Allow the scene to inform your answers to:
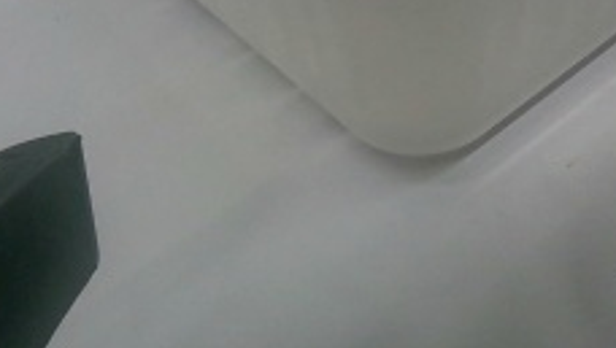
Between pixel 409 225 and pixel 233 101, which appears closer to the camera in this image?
pixel 409 225

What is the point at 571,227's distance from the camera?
0.132m

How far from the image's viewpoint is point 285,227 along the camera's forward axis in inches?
5.86

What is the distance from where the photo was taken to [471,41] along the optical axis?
0.111 meters

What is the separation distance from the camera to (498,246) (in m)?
0.133

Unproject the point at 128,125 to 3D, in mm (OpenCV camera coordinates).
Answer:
(-56, -15, 186)

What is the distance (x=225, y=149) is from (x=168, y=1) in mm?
87

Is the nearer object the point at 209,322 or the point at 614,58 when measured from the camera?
the point at 209,322

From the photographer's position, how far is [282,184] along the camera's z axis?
0.158m

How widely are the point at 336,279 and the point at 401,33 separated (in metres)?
0.059

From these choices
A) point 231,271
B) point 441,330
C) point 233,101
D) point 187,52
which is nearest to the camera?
point 441,330

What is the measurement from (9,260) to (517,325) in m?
0.096

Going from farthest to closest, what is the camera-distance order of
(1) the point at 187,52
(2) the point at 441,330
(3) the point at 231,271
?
(1) the point at 187,52, (3) the point at 231,271, (2) the point at 441,330

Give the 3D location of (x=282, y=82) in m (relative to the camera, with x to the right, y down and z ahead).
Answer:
(-0.008, -0.029, 0.183)

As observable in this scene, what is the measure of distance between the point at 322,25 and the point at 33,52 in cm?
14.6

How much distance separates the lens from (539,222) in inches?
5.31

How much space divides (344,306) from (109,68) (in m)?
0.127

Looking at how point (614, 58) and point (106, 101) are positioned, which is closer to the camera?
point (614, 58)

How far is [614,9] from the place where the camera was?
0.141m

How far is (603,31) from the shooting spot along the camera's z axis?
145 millimetres

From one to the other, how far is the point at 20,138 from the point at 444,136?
5.46 inches

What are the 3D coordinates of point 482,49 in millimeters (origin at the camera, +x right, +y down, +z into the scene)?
(34, -24, 115)

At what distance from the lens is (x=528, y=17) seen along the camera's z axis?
117 mm
